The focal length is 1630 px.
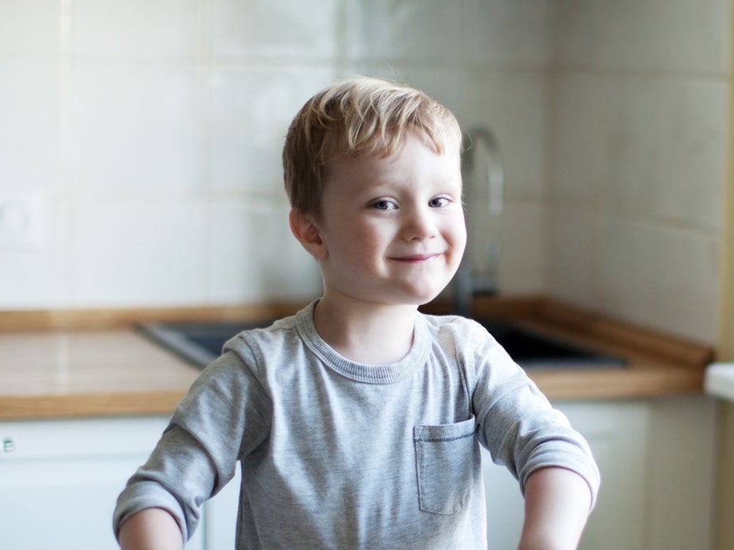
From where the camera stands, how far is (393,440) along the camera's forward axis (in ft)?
4.23

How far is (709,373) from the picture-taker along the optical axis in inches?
84.7

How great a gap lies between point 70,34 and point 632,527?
111cm

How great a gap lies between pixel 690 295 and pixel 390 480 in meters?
1.13

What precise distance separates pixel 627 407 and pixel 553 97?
732mm

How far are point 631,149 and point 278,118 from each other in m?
0.56

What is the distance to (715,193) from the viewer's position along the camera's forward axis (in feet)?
7.33

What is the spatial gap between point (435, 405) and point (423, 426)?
0.07 feet

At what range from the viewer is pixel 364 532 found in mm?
1277

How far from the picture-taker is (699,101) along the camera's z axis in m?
2.27

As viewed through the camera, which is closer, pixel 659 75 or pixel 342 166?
pixel 342 166

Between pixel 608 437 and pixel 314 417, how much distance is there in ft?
3.26

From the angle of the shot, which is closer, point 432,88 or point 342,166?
point 342,166

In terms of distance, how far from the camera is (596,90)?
8.51 ft

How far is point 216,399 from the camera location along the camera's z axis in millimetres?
1271

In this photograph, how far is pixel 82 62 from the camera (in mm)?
2525

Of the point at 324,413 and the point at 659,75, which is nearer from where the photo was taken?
the point at 324,413

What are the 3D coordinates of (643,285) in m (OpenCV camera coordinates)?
(0.42, 0.02, 2.46)

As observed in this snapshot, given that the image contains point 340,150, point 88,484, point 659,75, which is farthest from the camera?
point 659,75

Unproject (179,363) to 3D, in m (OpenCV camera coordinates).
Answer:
(-0.25, 0.12, 2.22)

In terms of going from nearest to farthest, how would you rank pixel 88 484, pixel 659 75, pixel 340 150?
pixel 340 150 → pixel 88 484 → pixel 659 75

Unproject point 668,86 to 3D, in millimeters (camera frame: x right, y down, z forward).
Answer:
(437, -275, 2354)

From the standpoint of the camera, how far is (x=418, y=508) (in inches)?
50.9
